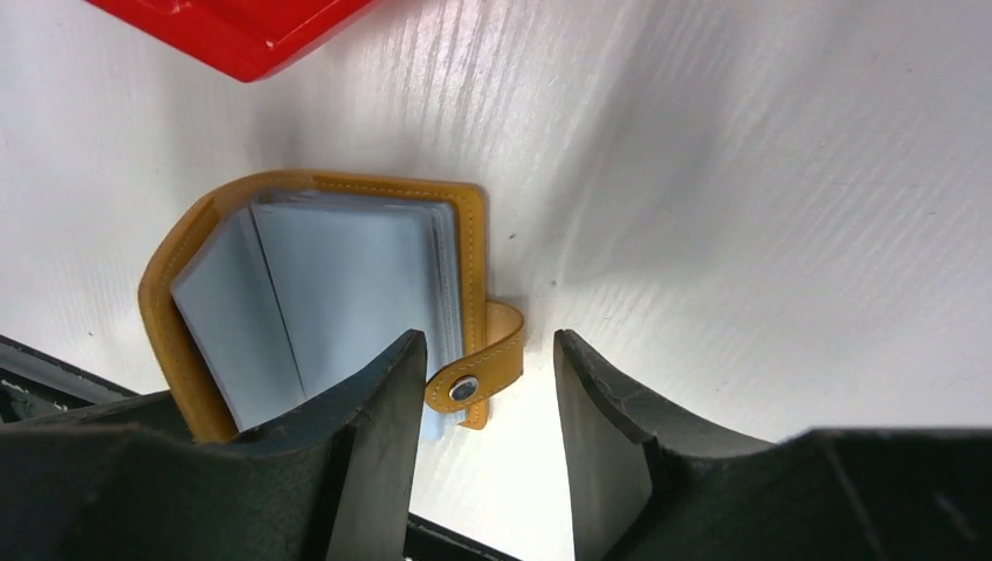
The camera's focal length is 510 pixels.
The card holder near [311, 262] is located 0.059 m from the end effector's fingertips.
